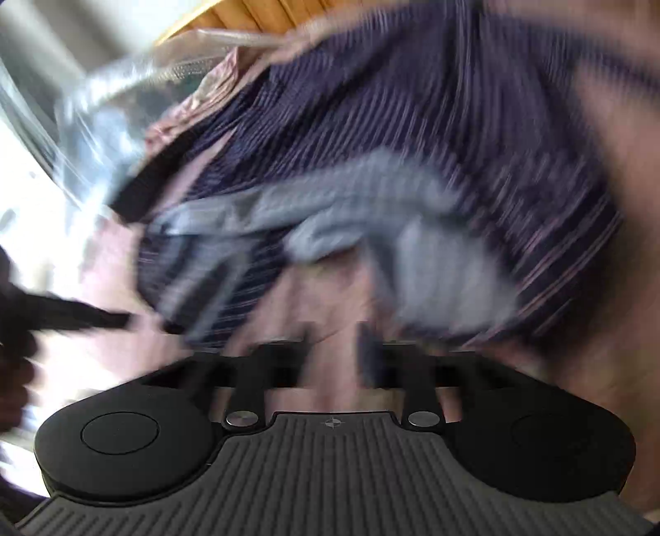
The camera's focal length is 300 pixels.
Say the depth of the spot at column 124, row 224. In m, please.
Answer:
around 0.440 metres
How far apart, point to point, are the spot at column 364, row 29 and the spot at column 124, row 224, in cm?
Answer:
around 51.8 centimetres
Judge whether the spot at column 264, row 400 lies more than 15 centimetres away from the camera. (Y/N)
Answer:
N
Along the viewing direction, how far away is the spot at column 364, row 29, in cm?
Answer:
around 39.9 centimetres
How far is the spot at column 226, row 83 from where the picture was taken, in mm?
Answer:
around 578 millimetres
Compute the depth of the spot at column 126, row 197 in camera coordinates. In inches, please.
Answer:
around 17.6 inches
